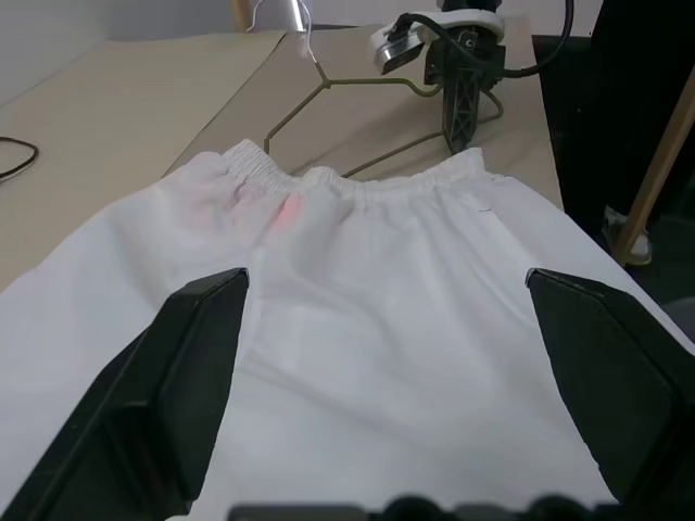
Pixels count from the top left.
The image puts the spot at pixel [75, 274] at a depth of 33.0 centimetres.
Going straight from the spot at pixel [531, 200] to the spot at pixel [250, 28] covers 66.7 centimetres.
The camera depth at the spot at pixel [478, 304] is 26.1 centimetres.
